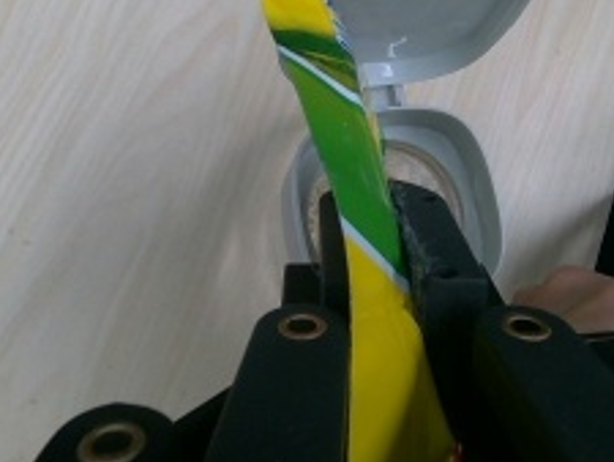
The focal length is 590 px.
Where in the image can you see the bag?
(347, 124)

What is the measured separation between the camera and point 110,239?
298mm

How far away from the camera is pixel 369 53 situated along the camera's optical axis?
203 mm

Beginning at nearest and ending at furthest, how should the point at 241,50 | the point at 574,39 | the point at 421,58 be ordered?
1. the point at 421,58
2. the point at 241,50
3. the point at 574,39

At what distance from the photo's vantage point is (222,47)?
1.045ft

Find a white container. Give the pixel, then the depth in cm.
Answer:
[468, 173], 22.8 cm

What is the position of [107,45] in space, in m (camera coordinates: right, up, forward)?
(-0.106, 0.099, 0.312)

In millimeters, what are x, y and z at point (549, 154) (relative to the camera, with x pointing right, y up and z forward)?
(138, 43, 330)

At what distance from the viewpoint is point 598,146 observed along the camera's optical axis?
33.4cm

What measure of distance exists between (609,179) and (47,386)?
31.6cm

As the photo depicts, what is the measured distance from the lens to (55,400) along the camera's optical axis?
285 mm

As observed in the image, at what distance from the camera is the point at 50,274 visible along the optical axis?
0.293 meters

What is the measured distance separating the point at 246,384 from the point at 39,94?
28.8 cm

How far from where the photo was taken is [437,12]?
184mm

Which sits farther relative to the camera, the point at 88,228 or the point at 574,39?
the point at 574,39

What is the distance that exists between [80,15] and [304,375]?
1.003ft

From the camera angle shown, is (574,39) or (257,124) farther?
(574,39)

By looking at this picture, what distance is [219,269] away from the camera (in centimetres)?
30.2

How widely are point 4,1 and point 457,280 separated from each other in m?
0.317
